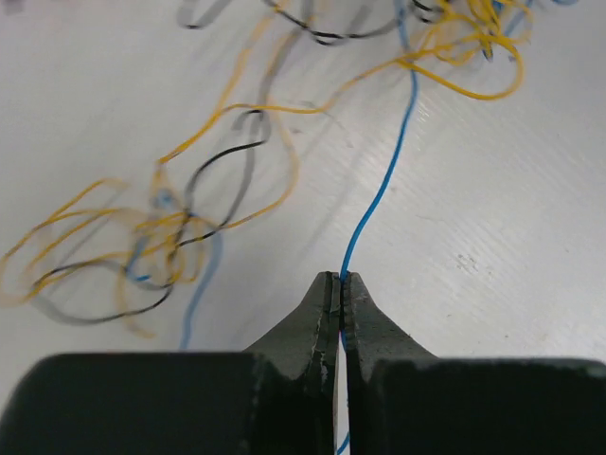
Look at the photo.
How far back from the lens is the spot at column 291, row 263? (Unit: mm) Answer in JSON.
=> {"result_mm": 216}
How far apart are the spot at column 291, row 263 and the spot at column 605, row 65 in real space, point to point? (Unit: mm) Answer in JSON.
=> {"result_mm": 207}
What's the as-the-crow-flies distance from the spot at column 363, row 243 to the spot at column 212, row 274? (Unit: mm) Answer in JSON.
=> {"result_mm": 79}
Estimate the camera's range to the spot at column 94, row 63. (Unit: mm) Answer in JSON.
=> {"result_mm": 216}
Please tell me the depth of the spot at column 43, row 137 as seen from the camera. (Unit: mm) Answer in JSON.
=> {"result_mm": 217}
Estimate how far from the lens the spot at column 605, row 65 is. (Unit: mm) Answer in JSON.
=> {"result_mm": 214}
